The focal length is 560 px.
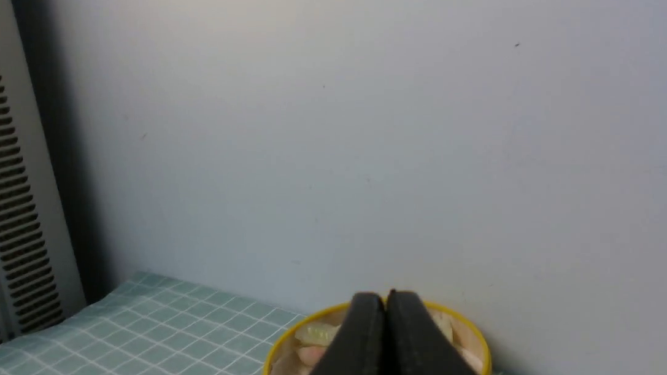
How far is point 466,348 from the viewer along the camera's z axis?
2.238 feet

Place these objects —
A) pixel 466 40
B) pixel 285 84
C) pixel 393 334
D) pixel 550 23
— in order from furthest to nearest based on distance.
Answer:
1. pixel 285 84
2. pixel 466 40
3. pixel 550 23
4. pixel 393 334

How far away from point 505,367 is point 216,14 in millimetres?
651

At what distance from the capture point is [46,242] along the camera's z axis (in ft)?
3.57

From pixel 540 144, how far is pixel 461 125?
96mm

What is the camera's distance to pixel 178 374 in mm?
804

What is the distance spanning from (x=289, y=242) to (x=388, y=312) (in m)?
0.80

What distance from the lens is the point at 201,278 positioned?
1070 mm

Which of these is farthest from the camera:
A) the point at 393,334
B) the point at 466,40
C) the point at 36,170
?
the point at 36,170

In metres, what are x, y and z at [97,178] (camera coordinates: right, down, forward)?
(-0.490, -0.019, 1.195)

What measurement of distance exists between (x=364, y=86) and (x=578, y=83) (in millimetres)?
268

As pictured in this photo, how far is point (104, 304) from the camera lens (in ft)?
3.47

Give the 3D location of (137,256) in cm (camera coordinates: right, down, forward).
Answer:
(-40.5, 14.3, 118.6)

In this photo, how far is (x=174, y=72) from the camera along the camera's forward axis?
0.95 metres

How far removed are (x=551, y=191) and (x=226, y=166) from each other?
0.53m

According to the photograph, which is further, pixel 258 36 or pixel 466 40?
pixel 258 36

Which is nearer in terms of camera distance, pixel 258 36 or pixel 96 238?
pixel 258 36

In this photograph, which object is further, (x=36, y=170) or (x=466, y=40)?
(x=36, y=170)

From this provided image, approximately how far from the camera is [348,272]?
2.739ft

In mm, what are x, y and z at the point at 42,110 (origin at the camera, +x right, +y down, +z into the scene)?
(-627, -167, 1250)

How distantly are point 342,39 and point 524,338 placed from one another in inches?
17.57

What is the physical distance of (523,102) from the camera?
1.982 ft

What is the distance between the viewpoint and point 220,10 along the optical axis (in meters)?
0.85
